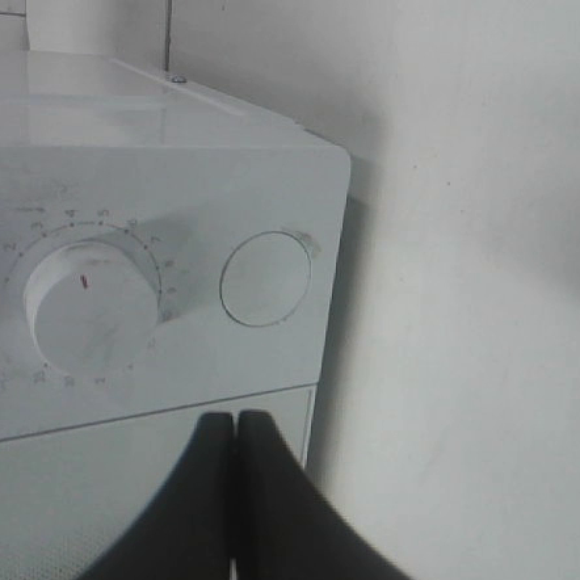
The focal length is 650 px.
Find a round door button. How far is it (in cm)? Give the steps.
Location: (265, 278)
Endpoints: (265, 232), (265, 326)
Apparent size = 326 - 232 = 94 px
Physical size ≈ 3.4 cm
Depth = focal length × physical size / apparent size = 650 × 3.4 / 94 = 23.5 cm
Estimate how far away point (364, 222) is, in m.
0.25
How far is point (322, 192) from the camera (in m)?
0.22
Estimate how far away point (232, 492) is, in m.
0.10
